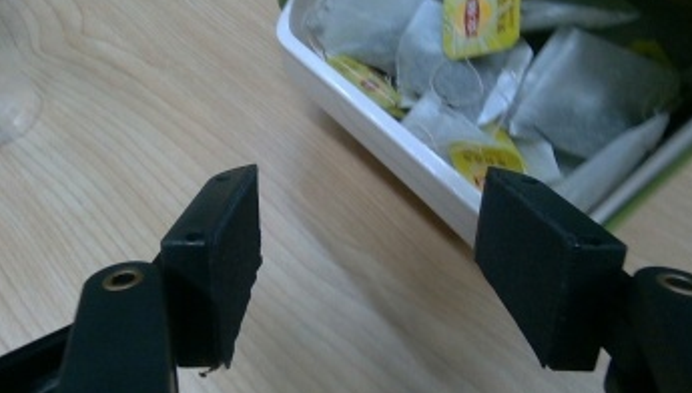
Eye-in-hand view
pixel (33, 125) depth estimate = 22 cm
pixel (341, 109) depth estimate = 16 cm
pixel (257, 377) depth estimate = 16 cm
